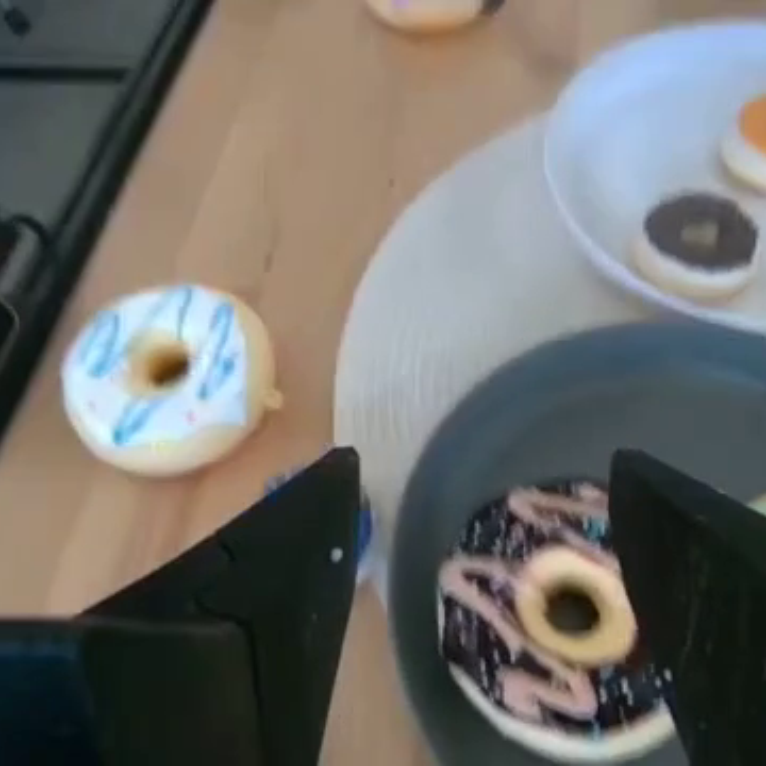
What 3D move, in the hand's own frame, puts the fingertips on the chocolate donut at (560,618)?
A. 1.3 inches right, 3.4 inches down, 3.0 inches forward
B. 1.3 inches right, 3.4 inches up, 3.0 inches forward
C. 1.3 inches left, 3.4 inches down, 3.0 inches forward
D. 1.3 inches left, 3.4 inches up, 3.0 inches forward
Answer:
A
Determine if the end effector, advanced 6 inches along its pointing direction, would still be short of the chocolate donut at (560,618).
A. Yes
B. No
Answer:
B
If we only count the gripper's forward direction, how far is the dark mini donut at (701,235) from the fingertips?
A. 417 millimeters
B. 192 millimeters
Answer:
B
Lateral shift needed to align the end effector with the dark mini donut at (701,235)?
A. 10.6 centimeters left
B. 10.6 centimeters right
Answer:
B
